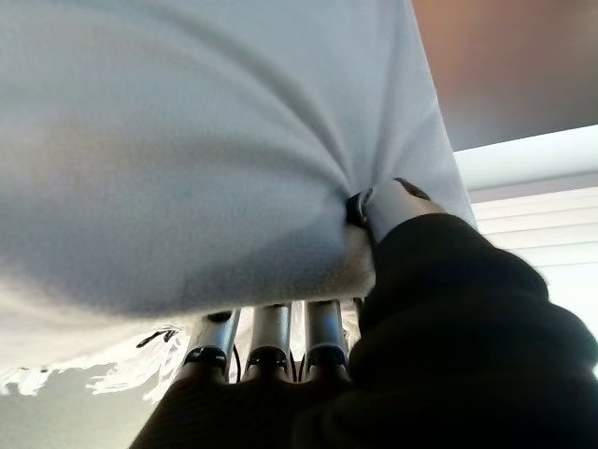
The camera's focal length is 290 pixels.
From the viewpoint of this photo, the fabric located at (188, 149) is 73 millimetres away.
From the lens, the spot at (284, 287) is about 87 millimetres away.
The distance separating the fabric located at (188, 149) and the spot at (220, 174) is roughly 10 millimetres.
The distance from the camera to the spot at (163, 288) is 74 millimetres.
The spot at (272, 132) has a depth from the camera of 82 millimetres.
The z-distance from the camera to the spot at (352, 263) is 92 millimetres.
